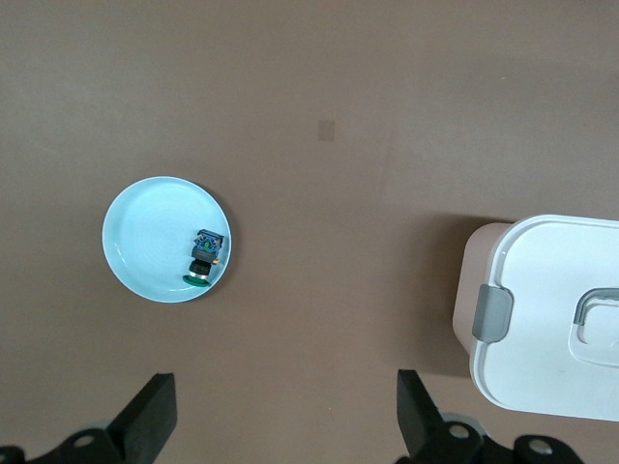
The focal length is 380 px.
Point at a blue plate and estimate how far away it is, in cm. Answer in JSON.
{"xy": [135, 241], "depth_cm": 55.1}
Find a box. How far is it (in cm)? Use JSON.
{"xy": [541, 320], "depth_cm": 41.9}
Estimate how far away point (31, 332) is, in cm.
57.2
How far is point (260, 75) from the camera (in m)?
0.524
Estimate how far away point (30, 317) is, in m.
0.569
